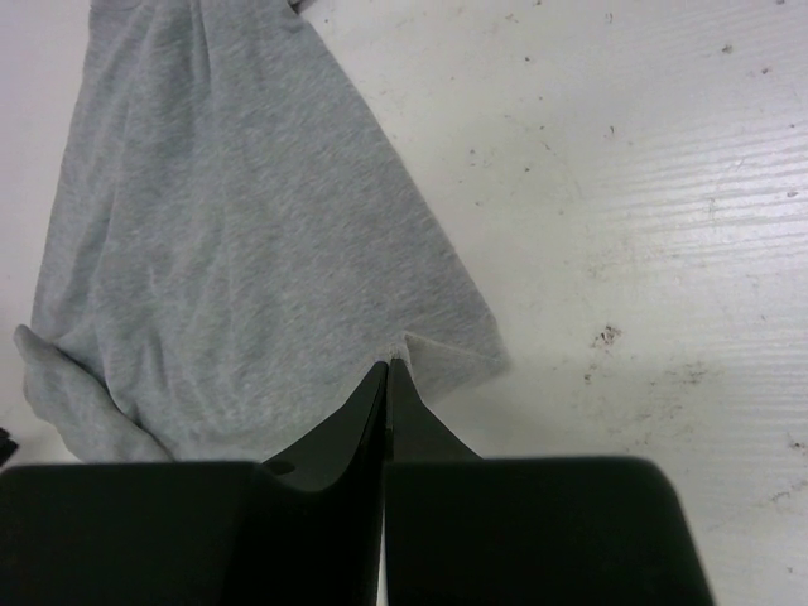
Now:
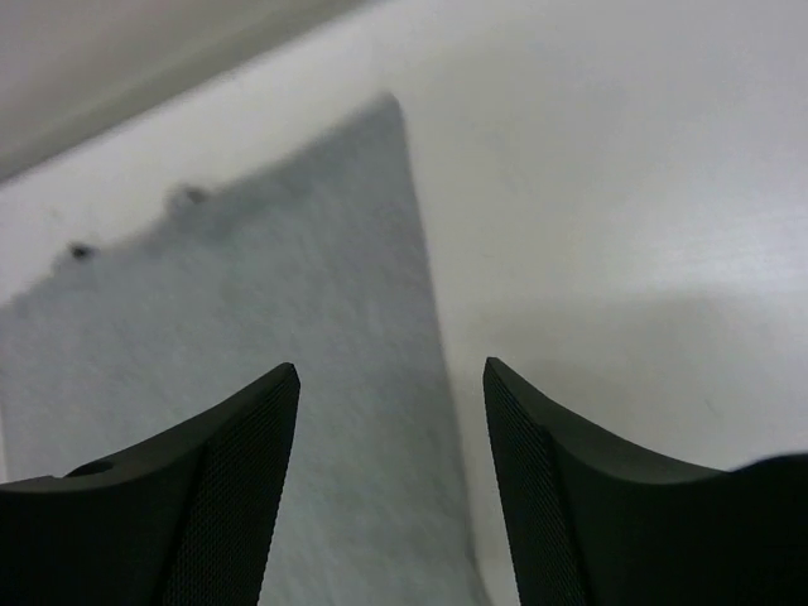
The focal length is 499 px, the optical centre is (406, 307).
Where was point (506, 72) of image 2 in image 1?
out of view
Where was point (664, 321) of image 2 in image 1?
out of view
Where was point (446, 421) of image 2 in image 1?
out of view
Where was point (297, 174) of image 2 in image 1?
out of view
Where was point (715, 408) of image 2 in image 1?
out of view
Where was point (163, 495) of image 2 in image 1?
on the gripper
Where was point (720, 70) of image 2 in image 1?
out of view
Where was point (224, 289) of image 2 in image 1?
out of view
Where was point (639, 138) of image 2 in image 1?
out of view
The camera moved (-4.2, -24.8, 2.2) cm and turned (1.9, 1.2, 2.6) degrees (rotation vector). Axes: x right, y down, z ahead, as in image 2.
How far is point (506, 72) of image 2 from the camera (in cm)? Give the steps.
Match in image 1: out of view, so can't triangulate
Estimated depth: about 21.9 cm
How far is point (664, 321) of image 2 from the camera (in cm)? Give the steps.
Match in image 1: out of view, so can't triangulate
Estimated depth: about 18.6 cm
